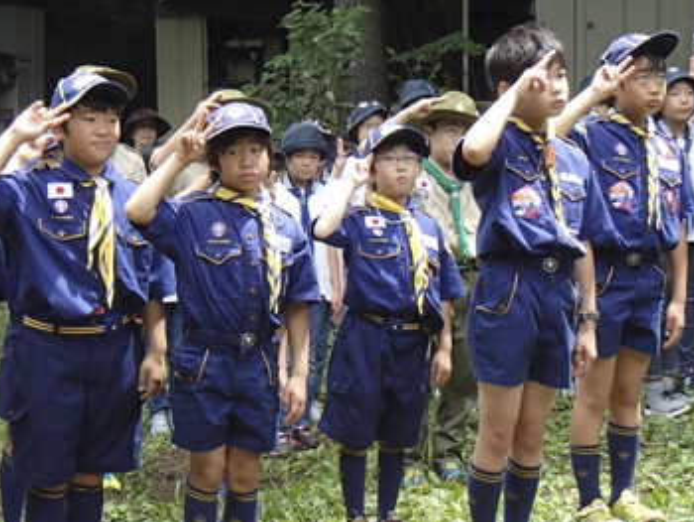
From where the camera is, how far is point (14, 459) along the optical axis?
5117mm

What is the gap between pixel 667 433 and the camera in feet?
26.4

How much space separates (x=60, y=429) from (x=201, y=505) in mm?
675

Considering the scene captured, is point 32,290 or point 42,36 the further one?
point 42,36

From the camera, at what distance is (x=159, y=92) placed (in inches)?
806

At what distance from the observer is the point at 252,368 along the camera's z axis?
17.2 feet

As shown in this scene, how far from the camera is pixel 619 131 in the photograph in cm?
598

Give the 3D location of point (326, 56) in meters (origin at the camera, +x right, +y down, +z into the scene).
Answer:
(-0.20, -1.91, 12.09)

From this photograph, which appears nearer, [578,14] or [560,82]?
[560,82]

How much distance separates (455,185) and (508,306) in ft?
8.38

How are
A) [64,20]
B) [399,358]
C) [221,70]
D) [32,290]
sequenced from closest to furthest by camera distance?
1. [32,290]
2. [399,358]
3. [221,70]
4. [64,20]

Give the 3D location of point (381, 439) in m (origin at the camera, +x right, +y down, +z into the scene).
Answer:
(0.17, 0.87, 6.31)

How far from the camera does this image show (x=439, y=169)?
7.68m

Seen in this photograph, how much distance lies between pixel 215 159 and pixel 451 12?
14800mm

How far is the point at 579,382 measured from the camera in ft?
19.6

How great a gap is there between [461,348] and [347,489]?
1.69m

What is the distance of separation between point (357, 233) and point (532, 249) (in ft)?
4.51

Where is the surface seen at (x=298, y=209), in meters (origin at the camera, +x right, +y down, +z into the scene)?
(-0.32, -0.34, 8.42)

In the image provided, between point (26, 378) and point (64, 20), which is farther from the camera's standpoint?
point (64, 20)

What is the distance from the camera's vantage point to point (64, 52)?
25.8 metres

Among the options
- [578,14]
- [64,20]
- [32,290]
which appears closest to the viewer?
[32,290]

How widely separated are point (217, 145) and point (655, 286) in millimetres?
2114

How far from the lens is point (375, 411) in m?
6.18
